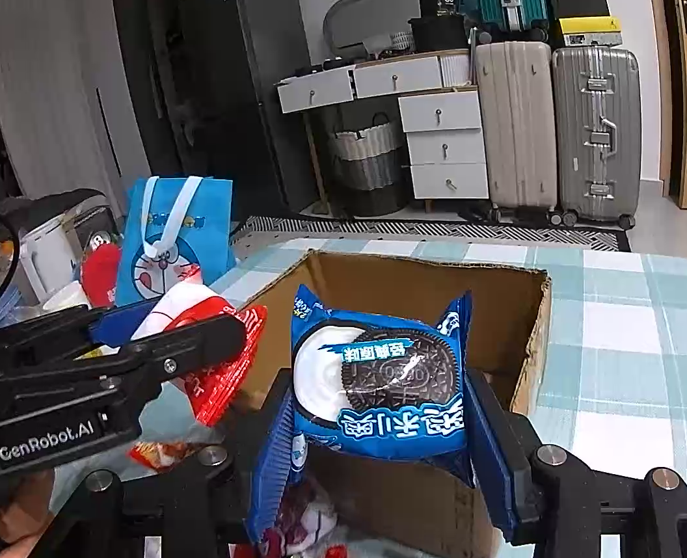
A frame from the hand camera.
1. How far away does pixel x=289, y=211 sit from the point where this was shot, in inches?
Approximately 109.0 in.
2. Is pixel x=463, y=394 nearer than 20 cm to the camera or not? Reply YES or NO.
YES.
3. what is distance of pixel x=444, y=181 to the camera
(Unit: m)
Approximately 2.026 m.
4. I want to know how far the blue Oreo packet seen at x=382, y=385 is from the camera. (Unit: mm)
Approximately 106 mm.
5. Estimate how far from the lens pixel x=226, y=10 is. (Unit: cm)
Approximately 218.2 cm.
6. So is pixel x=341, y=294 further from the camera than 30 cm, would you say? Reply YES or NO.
YES.
